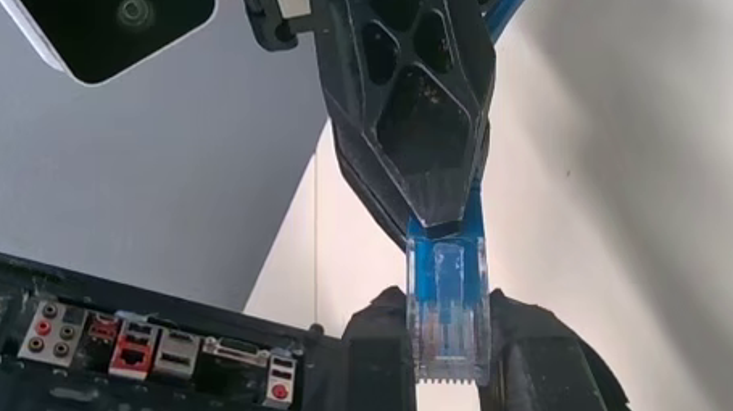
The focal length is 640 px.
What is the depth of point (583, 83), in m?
0.227
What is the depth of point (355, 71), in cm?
9.6
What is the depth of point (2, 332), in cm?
29.1
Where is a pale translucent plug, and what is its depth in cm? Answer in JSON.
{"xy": [450, 303], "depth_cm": 8.8}
